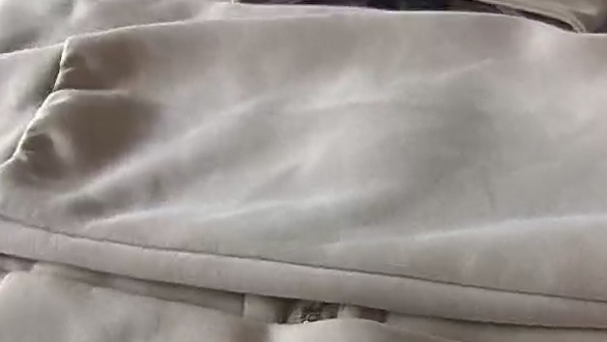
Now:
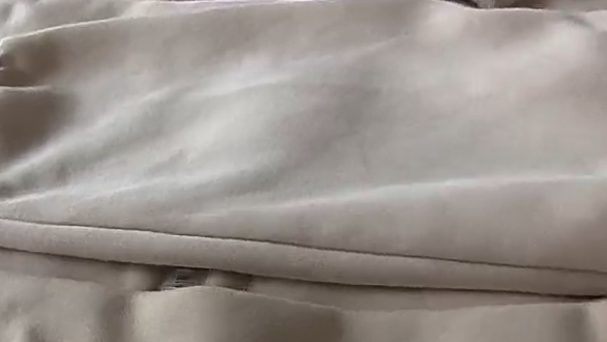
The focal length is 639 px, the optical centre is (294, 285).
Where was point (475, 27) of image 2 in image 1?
[574, 51]
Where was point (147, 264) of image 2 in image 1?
[269, 296]
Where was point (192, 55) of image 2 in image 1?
[282, 65]
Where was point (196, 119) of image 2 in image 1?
[298, 136]
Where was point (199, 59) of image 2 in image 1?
[291, 70]
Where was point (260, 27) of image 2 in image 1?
[355, 39]
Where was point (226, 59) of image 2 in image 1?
[320, 71]
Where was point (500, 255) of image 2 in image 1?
out of view
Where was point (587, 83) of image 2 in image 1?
out of view
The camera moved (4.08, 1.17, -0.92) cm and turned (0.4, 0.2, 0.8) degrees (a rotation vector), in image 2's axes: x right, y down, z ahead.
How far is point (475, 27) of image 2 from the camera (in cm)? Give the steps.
Match in image 1: (574, 51)
Lens distortion: too large to triangulate
Depth ≈ 26.2 cm
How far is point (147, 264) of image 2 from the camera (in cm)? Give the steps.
Match in image 1: (269, 296)
Lens distortion: small
Corrected for the turn = (269, 296) rotated by (-0.4, -0.2, -0.8) degrees = (267, 301)
Disparity in x = 267 - 147 = 120 px
Pixels from centre = 267 - 294 = -27 px
Depth = (focal length · move right - pixels from centre · move ahead) / disparity = (639 · 4.08 - (-27) · (-0.92)) / 120 = (2607.12 - 24.84) / 120 = 2582.28 / 120 = 21.5 cm
